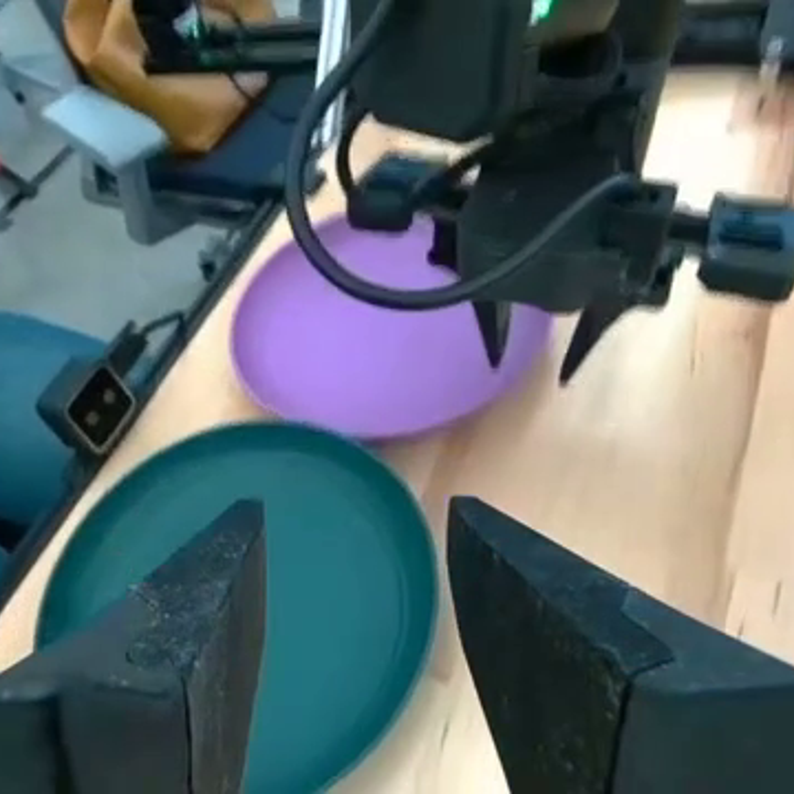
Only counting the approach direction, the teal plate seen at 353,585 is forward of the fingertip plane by 19.4 cm.
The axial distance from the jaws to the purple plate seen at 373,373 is 31.2 cm.
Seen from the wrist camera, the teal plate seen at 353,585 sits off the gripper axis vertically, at 14.7 cm down.
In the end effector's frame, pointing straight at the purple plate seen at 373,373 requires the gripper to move down.
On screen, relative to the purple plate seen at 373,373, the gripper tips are lower.
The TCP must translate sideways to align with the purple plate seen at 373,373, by 3.4 cm right.
